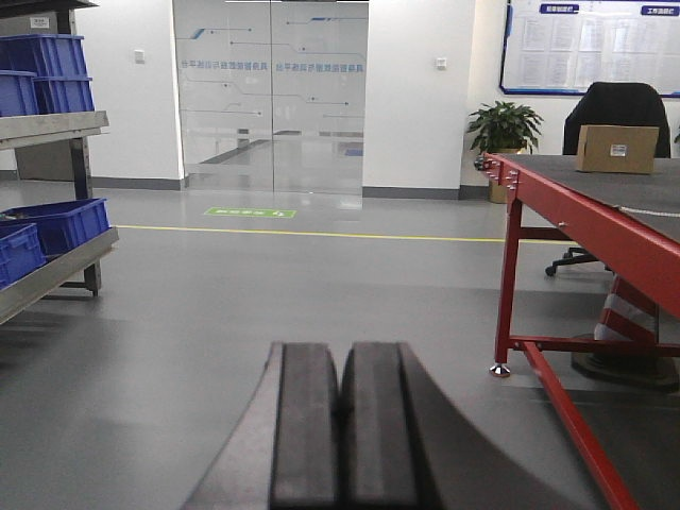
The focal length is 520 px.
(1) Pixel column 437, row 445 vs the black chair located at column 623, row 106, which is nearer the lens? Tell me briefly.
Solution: The closer one is pixel column 437, row 445.
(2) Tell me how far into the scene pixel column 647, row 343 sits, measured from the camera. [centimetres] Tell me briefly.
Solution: About 187 cm.
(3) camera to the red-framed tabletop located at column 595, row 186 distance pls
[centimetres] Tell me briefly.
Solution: It's about 145 cm away.
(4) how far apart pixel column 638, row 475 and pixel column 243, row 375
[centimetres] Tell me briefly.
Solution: 124 cm or so.
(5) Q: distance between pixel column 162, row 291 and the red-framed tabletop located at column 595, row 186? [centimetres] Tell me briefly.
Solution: Roughly 202 cm in a straight line.
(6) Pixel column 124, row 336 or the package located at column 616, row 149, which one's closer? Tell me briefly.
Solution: The package located at column 616, row 149, it seems.
